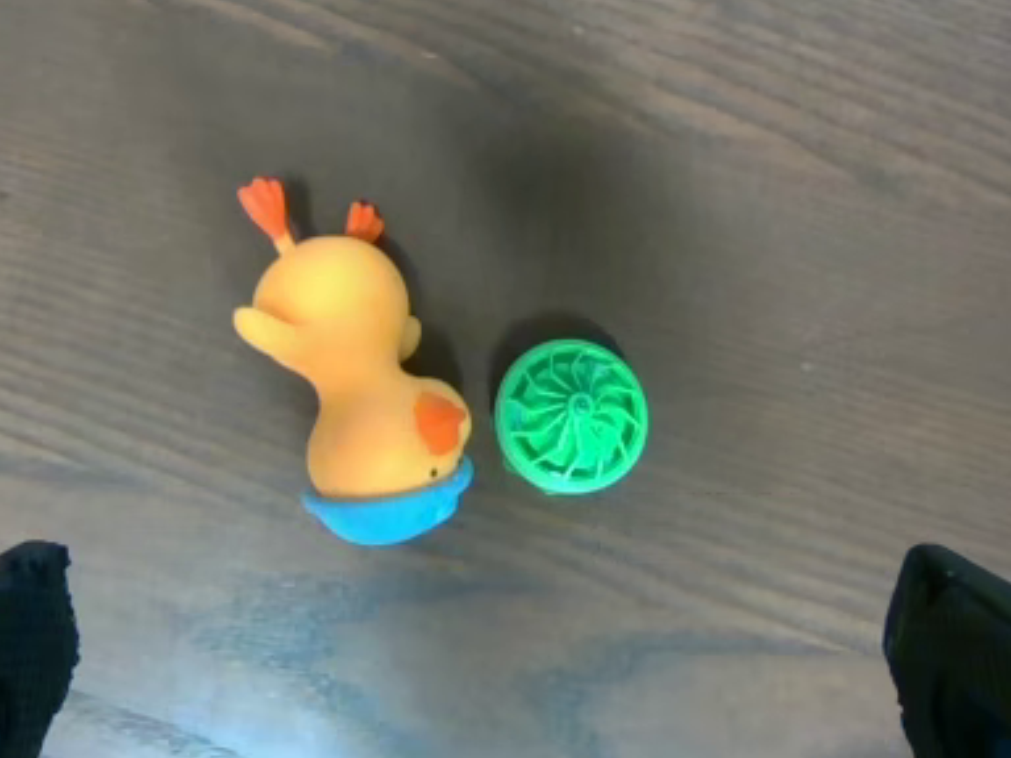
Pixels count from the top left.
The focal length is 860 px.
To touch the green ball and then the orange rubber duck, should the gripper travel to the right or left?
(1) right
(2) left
(2) left
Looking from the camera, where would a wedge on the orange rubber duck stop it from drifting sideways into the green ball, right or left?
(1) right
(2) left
(1) right
